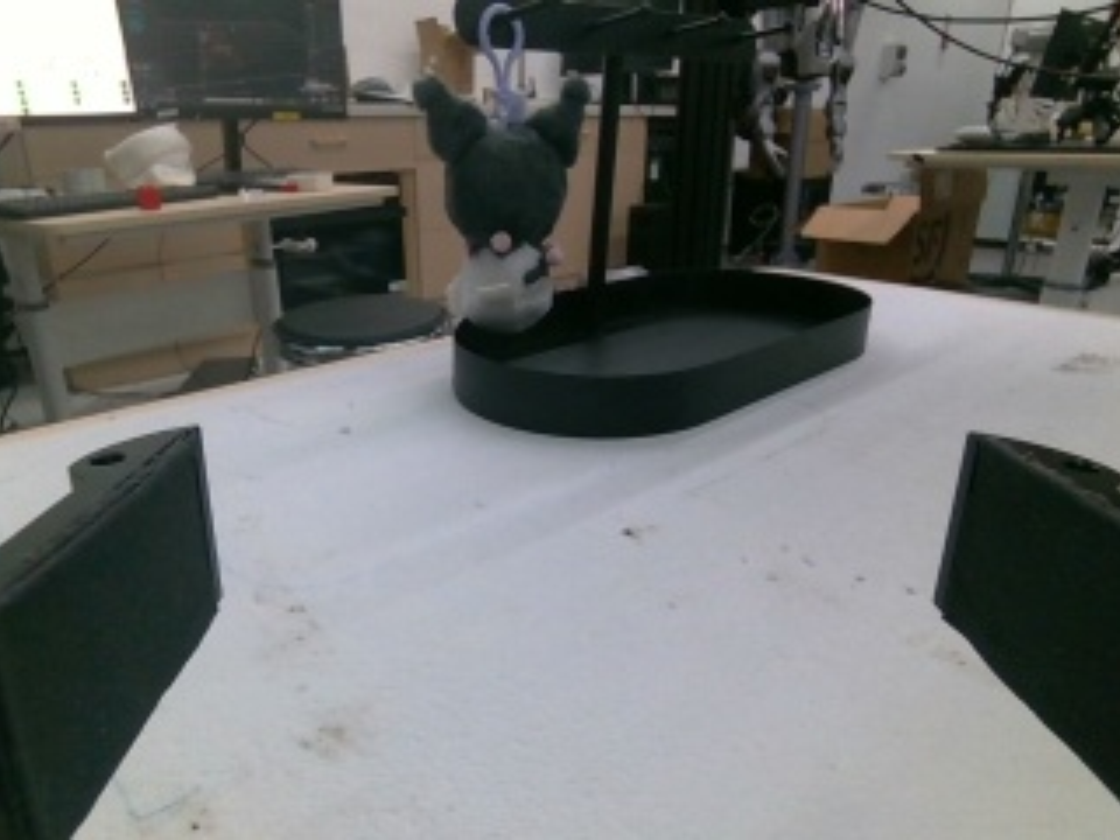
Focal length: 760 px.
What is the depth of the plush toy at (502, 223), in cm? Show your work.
Actual size ~ 10.5 cm
Opposite edges: (502, 120), (502, 330)
Apparent size = 330 - 120 = 210 px
Distance = focal length * actual size / apparent size = 760 * 10.5 / 210 = 38.0 cm
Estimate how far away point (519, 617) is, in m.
0.216
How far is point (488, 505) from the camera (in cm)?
28.0
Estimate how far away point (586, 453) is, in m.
0.325
